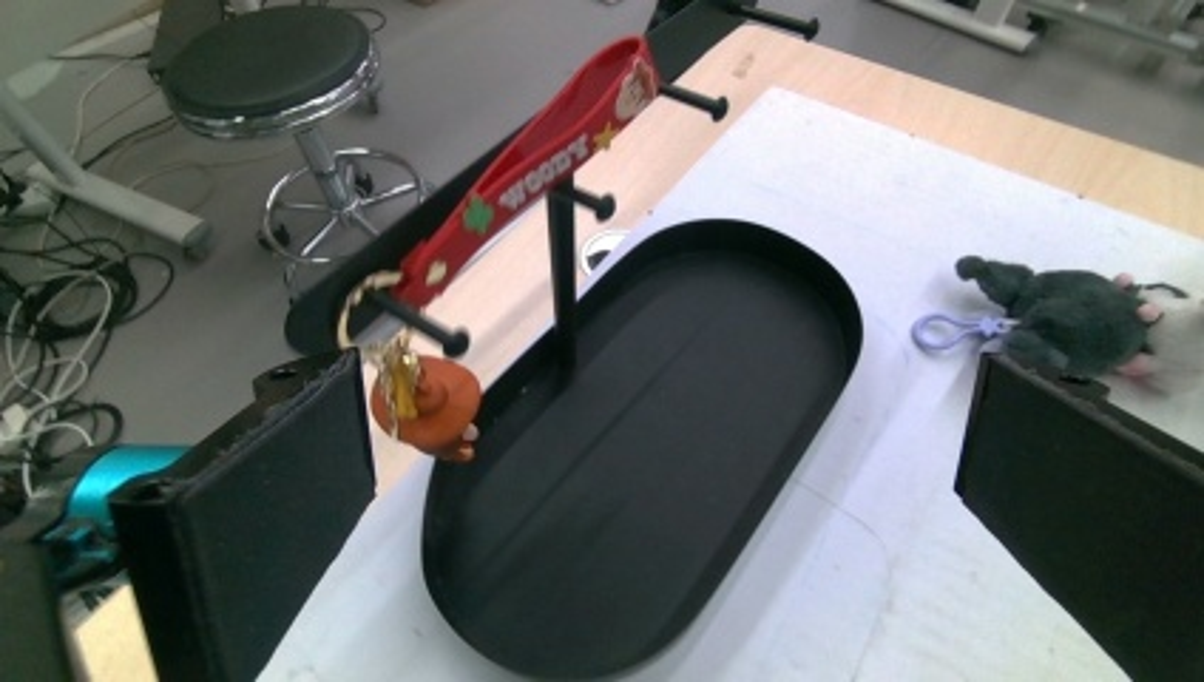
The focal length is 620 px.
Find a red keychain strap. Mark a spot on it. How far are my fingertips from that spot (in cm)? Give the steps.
Where the fingertips would meet: at (658, 376), depth ≈ 11.2 cm
Red keychain strap: at (609, 92), depth ≈ 20.9 cm
Forward = object depth − fingertip depth = 20.9 − 11.2 = 9.7 cm
Right of the fingertips ≈ -0.7 cm
Down from the fingertips ≈ -9.1 cm
Distance = √(forward² + right² + down²) = √(9.7² + (-0.7)² + (-9.1)²) = 13.3 cm
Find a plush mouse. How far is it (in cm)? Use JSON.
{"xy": [1080, 316], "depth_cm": 33.7}
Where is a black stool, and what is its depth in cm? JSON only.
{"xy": [282, 63], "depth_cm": 96.6}
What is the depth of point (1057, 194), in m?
0.462
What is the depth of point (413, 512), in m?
0.327
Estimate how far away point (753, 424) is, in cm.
35.6
